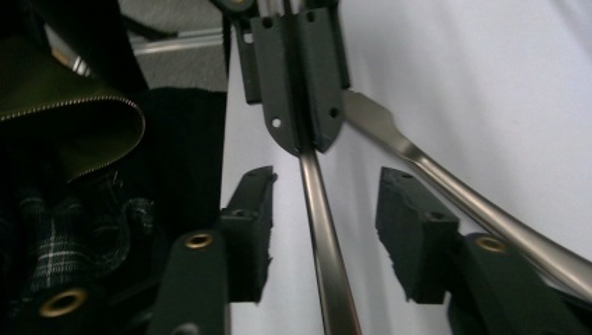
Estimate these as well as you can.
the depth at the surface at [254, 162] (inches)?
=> It's about 7.1in away.
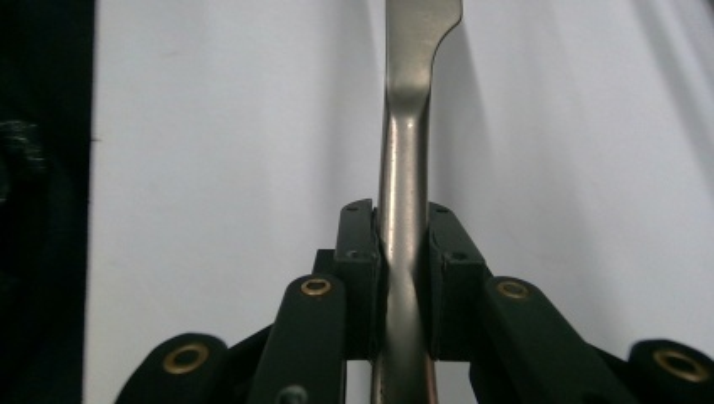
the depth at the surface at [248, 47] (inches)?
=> It's about 6.0in away.
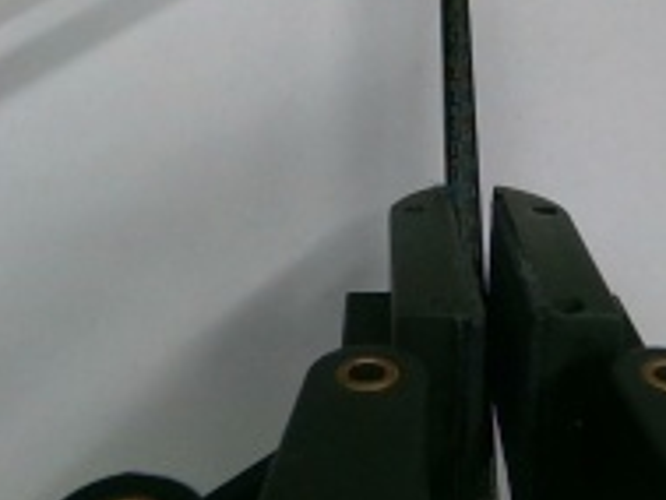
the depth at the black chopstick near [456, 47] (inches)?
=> It's about 5.1in away.
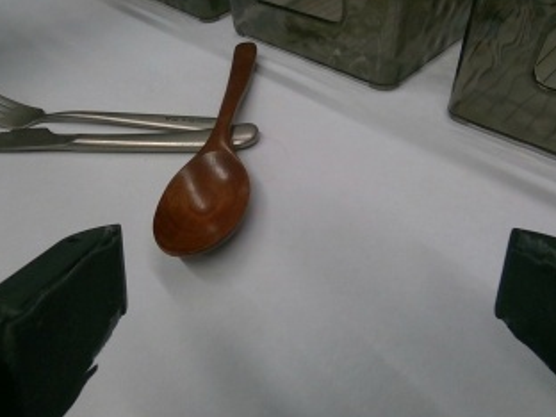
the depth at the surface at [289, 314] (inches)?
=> It's about 5.6in away.
